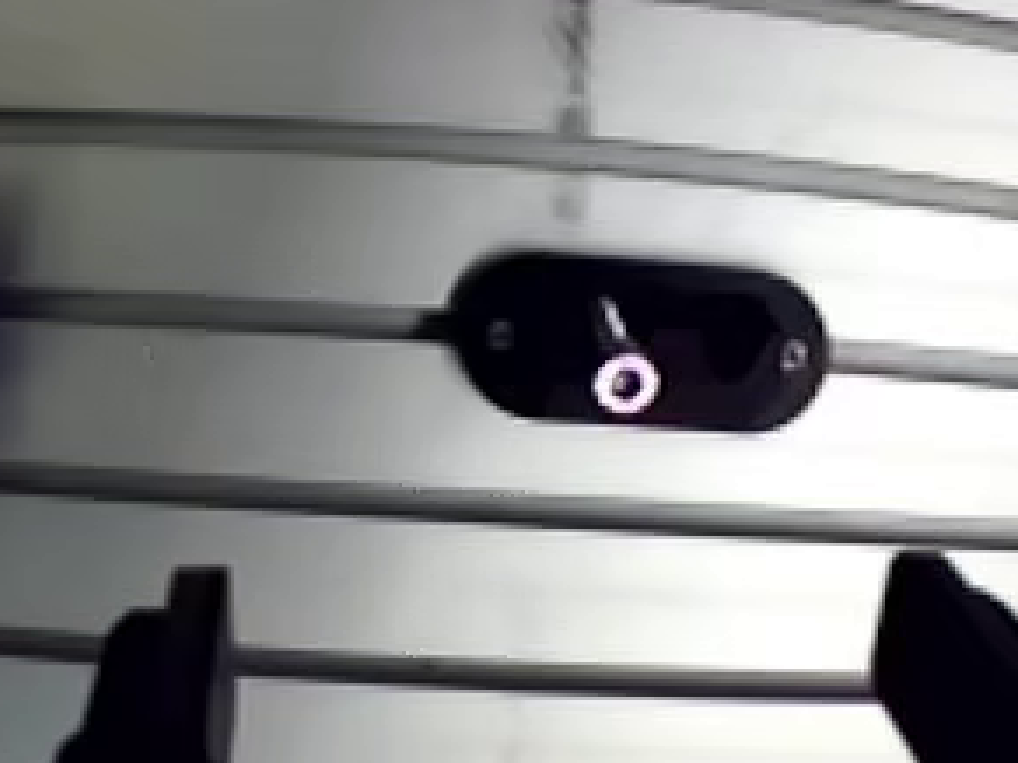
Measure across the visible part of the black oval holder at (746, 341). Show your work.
Real size ≈ 11.4 cm
Edge pixels: (425, 326), (829, 357)
Apparent size = sqrt((829 - 425)^2 + (357 - 326)^2) = 405 px
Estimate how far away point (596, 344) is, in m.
0.352
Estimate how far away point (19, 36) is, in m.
0.357
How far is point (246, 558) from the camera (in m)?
0.382
